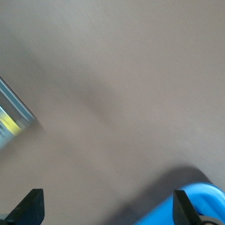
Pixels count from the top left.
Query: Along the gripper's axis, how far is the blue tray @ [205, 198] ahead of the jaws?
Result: 0.104 metres.
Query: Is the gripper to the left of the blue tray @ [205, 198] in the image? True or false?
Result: True.
